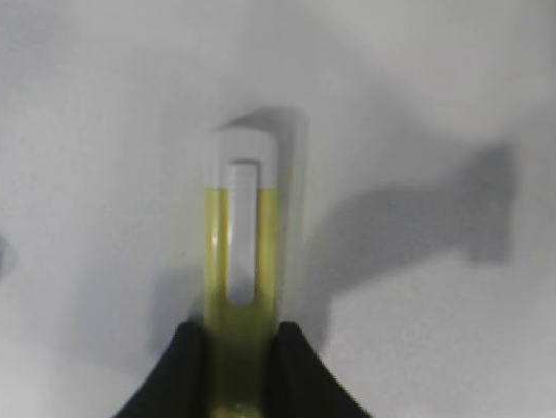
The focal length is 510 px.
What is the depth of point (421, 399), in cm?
12.7
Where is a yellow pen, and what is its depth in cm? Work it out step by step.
Position in the image: (241, 185)
Endpoints: (204, 314), (274, 314)
Span in the image = 274 - 204 = 70 px
True span: about 1.5 cm
Distance from the camera = focal length * true span / span in the image = 510 * 1.5 / 70 = 10.9 cm
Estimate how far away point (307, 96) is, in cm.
11.1
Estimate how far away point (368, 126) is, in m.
0.11
